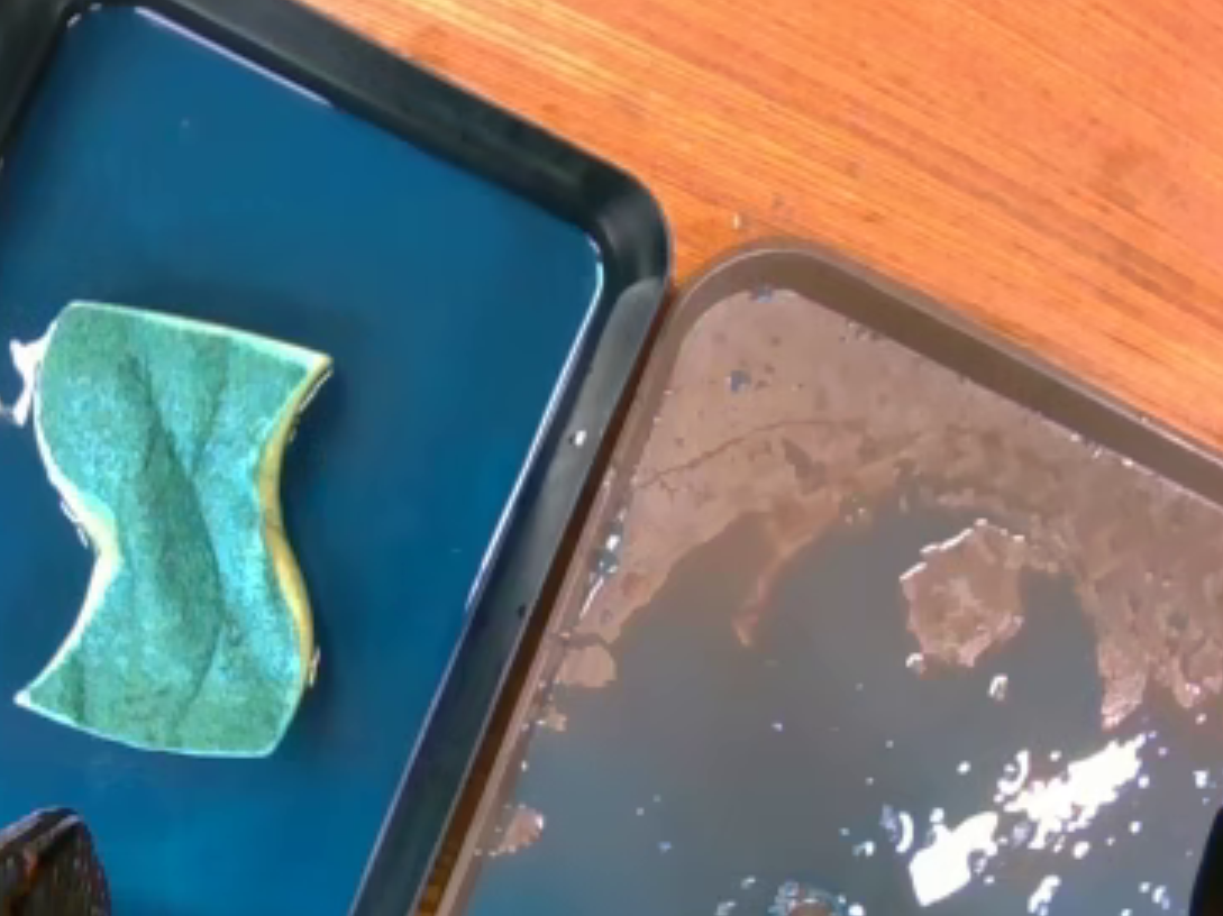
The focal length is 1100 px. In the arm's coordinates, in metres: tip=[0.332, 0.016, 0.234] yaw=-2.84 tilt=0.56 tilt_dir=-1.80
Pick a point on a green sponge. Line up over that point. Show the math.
Green sponge: at (173, 395)
Going straight down, the gripper lands at: (399, 605)
Offset right in the picture ≈ -0.061 m
Offset up in the picture ≈ 0.058 m
Picture right, in the arm's axes = (cos(yaw), sin(yaw)) = (cos(-2.84), sin(-2.84)) = (-0.955, -0.297)
Picture up, in the arm's axes = (-sin(yaw), cos(yaw)) = (0.297, -0.955)
Move = offset right · picture right + offset up · picture up = -0.061 · (-0.955, -0.297) + 0.058 · (0.297, -0.955) = (0.075, -0.037) m
Target = tip + move = (0.332, 0.016) + (0.075, -0.037) = (0.407, -0.021) m
Distance to move = √(0.075² + (-0.037)²) = 0.084 m
Already lined up (within 0.02 m)? 0.084 ≥ 0.02, so no
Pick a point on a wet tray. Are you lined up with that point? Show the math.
Wet tray: at (183, 156)
Going straight down, the gripper lands at: (399, 605)
Offset right in the picture ≈ -0.062 m
Offset up in the picture ≈ 0.128 m
Picture right, in the arm's axes = (cos(yaw), sin(yaw)) = (cos(-2.84), sin(-2.84)) = (-0.955, -0.297)
Picture up, in the arm's axes = (-sin(yaw), cos(yaw)) = (0.297, -0.955)
Move = offset right · picture right + offset up · picture up = -0.062 · (-0.955, -0.297) + 0.128 · (0.297, -0.955) = (0.097, -0.104) m
Target = tip + move = (0.332, 0.016) + (0.097, -0.104) = (0.429, -0.088) m
Distance to move = √(0.097² + (-0.104)²) = 0.142 m
Lined up (within 0.02 m)? 0.142 ≥ 0.02, so no
